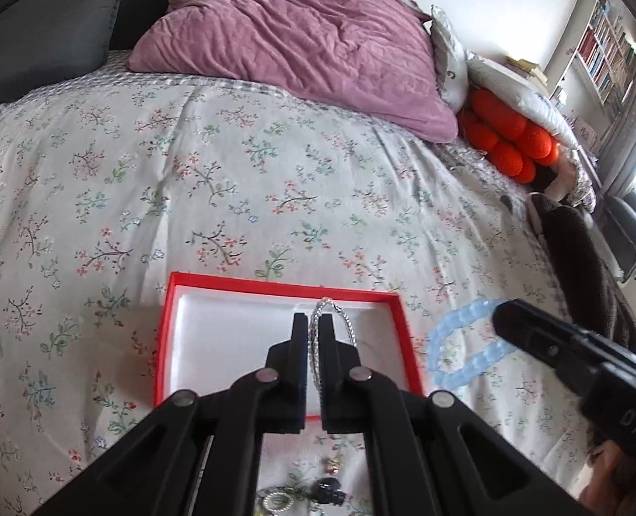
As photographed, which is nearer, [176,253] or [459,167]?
[176,253]

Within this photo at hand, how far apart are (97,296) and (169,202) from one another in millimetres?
122

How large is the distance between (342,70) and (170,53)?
36.1 centimetres

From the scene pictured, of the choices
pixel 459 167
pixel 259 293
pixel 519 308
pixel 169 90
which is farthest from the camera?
pixel 459 167

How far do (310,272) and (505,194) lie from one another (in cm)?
48.8

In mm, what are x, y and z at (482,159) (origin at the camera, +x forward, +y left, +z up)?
(660, -495, 293)

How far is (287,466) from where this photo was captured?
15.2 centimetres

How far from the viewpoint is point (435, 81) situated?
23.05 inches

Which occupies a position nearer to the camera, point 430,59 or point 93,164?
point 93,164

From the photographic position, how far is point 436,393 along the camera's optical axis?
0.066 metres

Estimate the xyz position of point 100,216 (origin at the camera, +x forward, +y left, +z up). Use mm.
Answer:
(203, 218, 42)

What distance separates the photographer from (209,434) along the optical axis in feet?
0.201

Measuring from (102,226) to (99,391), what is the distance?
0.154m

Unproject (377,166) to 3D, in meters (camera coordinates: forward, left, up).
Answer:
(0.379, -0.089, 0.136)

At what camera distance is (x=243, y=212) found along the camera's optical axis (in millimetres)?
273

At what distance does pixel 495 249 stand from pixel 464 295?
0.163 metres

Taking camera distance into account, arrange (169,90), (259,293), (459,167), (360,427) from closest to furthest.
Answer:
1. (360,427)
2. (259,293)
3. (169,90)
4. (459,167)

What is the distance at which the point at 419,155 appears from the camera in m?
0.456

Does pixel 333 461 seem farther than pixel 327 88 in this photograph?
No

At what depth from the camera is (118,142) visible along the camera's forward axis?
239 millimetres

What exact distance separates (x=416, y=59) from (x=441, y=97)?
0.129 meters

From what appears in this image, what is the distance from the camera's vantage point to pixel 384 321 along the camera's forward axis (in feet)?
0.701

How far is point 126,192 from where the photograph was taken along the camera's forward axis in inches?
9.15
